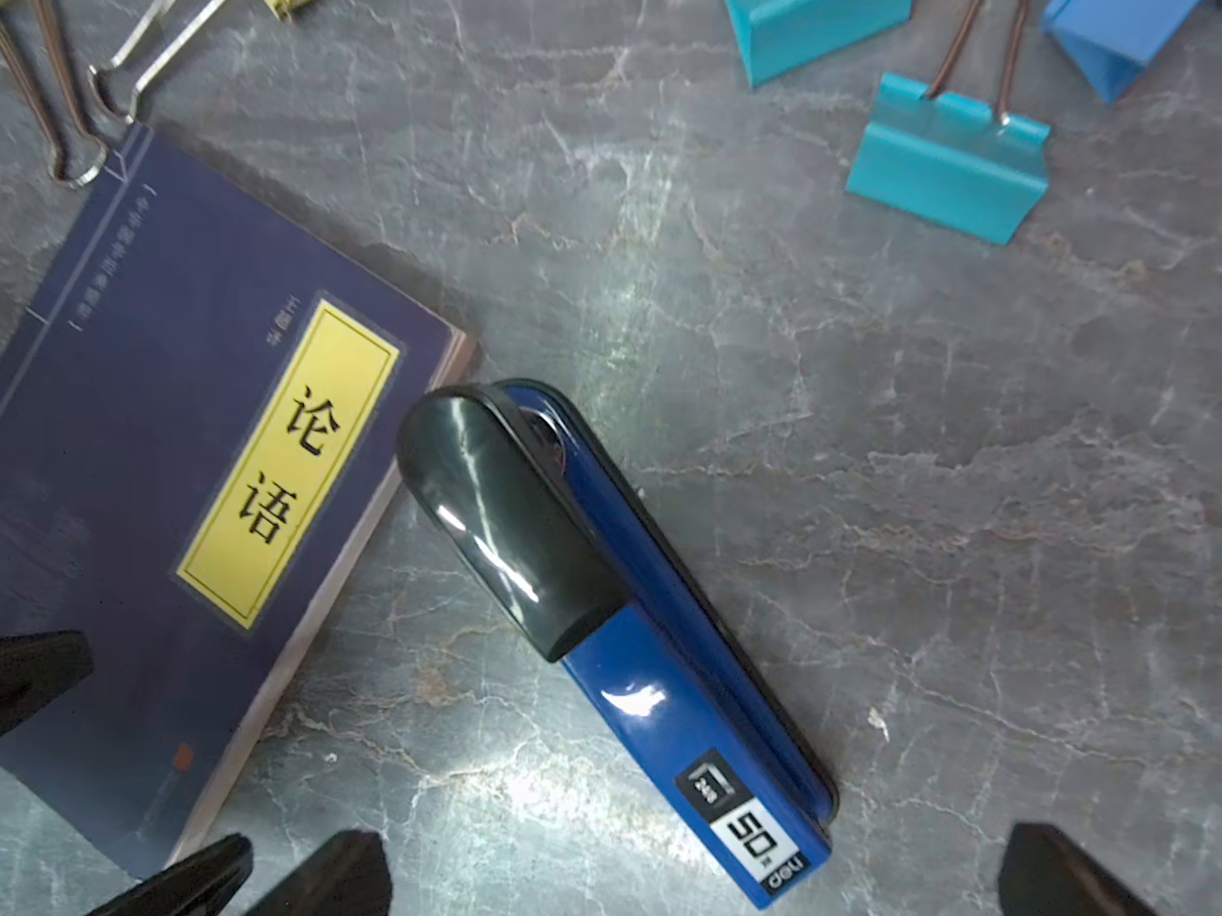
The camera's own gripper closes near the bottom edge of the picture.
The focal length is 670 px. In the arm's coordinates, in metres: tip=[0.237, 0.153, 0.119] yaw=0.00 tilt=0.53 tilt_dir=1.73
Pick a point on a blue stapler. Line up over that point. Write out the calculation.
Blue stapler: at (620, 628)
Going straight down, the gripper lands at: (713, 735)
Offset right in the picture ≈ -0.022 m
Offset up in the picture ≈ 0.025 m
Picture right, in the arm's axes = (cos(yaw), sin(yaw)) = (cos(0.00), sin(0.00)) = (1.000, 0.000)
Picture up, in the arm's axes = (-sin(yaw), cos(yaw)) = (0.000, 1.000)
Move = offset right × picture right + offset up × picture up = -0.022 × (1.000, 0.000) + 0.025 × (0.000, 1.000) = (-0.022, 0.025) m
Goal = tip + move = (0.237, 0.153) + (-0.022, 0.025) = (0.215, 0.178) m
Distance to move = √((-0.022)² + 0.025²) = 0.033 m
Lined up before moving (within 0.02 m)? 0.033 ≥ 0.02, so no
